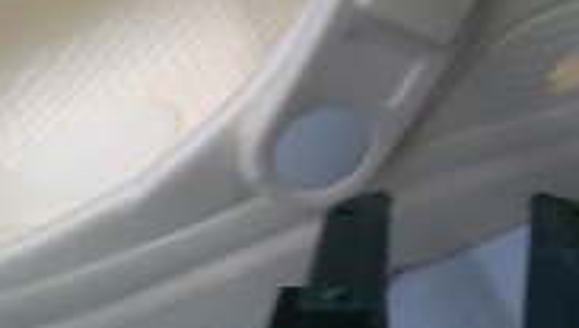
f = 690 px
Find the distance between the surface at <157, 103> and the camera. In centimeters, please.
16.4 cm
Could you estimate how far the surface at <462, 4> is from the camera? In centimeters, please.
9.8 cm
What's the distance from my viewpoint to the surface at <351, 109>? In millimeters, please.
107 mm
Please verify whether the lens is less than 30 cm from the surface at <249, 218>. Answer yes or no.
yes
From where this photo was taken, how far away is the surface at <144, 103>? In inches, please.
6.5 in
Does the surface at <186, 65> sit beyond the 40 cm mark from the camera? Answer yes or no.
no
